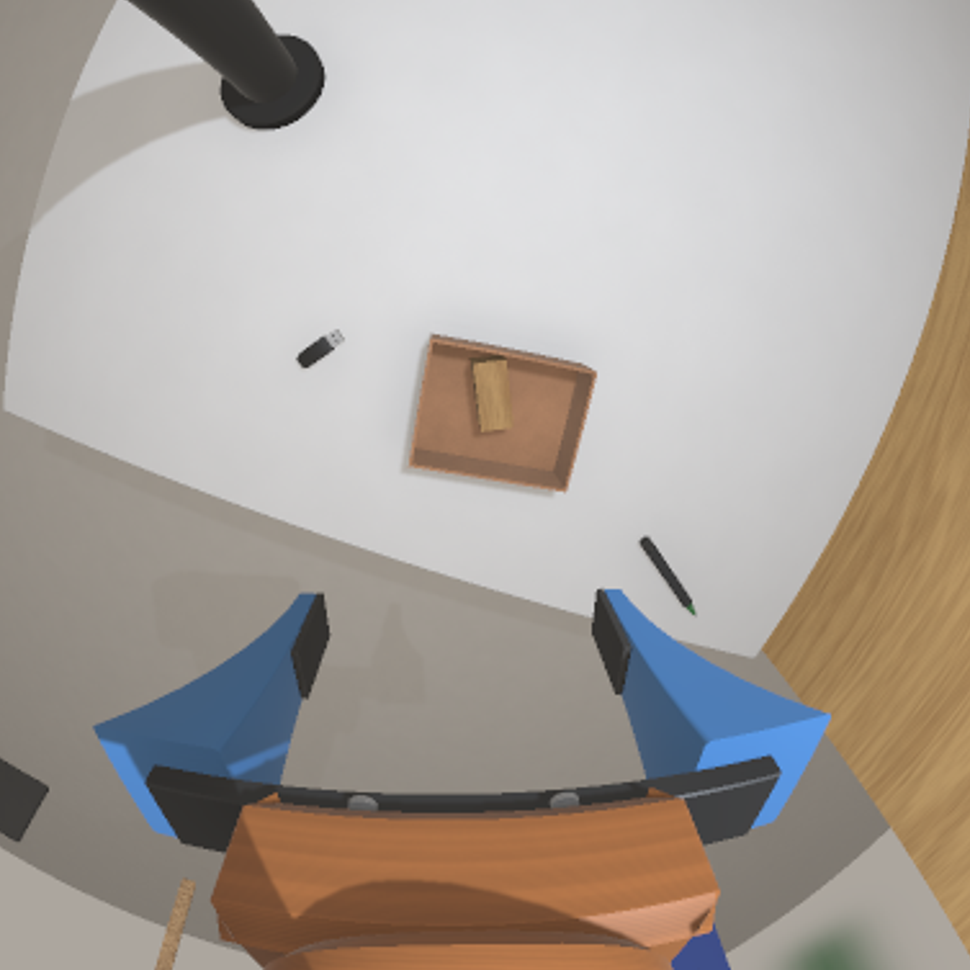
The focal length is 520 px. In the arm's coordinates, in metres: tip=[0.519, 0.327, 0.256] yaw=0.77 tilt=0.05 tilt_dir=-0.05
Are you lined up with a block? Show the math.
Block: at (492, 392)
Spot straight below the gripper: (444, 401)
Gap right in the picture ≈ 0.038 m
Gap up in the picture ≈ 0.015 m
Picture right, in the arm's axes = (cos(yaw), sin(yaw)) = (cos(0.77), sin(0.77)) = (0.718, 0.696)
Picture up, in the arm's axes = (-sin(yaw), cos(yaw)) = (-0.696, 0.718)
Move = gap right × picture right + gap up × picture up = 0.038 × (0.718, 0.696) + 0.015 × (-0.696, 0.718) = (0.017, 0.037) m
Target = tip + move = (0.519, 0.327) + (0.017, 0.037) = (0.536, 0.364) m
Distance to move = √(0.017² + 0.037²) = 0.041 m
Lined up (within 0.02 m)? 0.041 ≥ 0.02, so no
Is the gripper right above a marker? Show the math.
Marker: at (667, 572)
Spot straight below the gripper: (444, 401)
Gap right in the picture ≈ 0.227 m
Gap up in the picture ≈ -0.178 m
Picture right, in the arm's axes = (cos(yaw), sin(yaw)) = (cos(0.77), sin(0.77)) = (0.718, 0.696)
Picture up, in the arm's axes = (-sin(yaw), cos(yaw)) = (-0.696, 0.718)
Move = gap right × picture right + gap up × picture up = 0.227 × (0.718, 0.696) + (-0.178) × (-0.696, 0.718) = (0.287, 0.030) m
Target = tip + move = (0.519, 0.327) + (0.287, 0.030) = (0.806, 0.357) m
Distance to move = √(0.287² + 0.030²) = 0.289 m
Lined up (within 0.02 m)? 0.289 ≥ 0.02, so no
